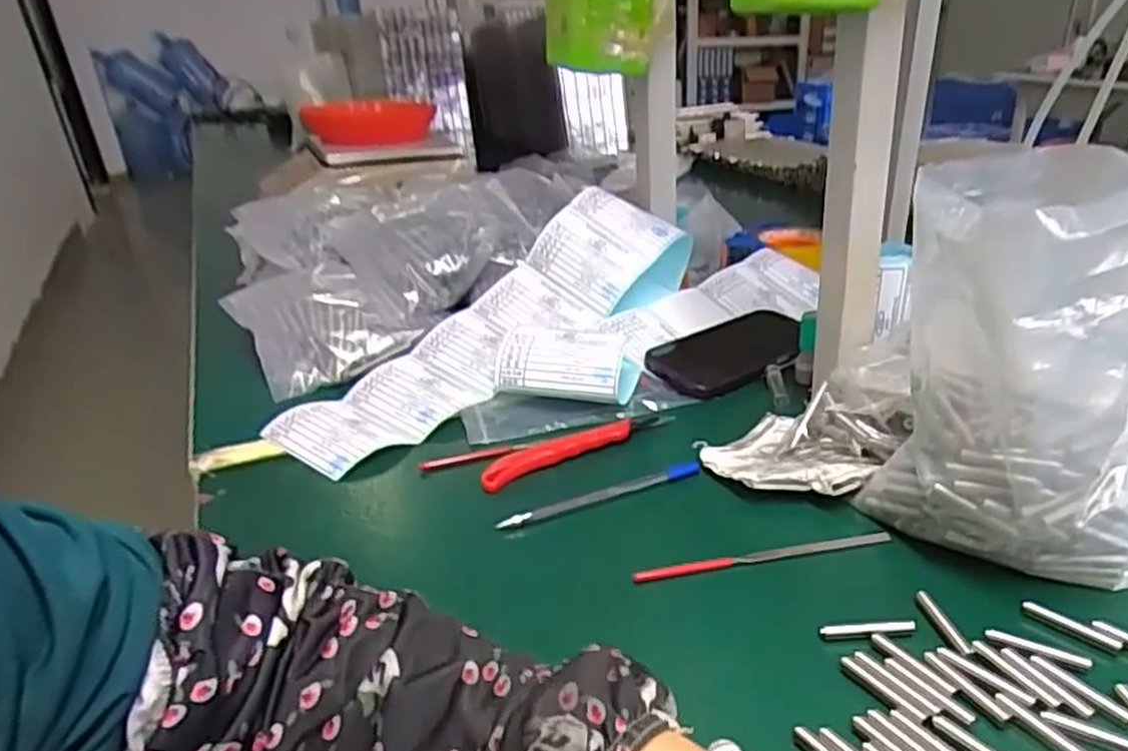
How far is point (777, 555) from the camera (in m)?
0.452
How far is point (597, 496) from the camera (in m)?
0.508
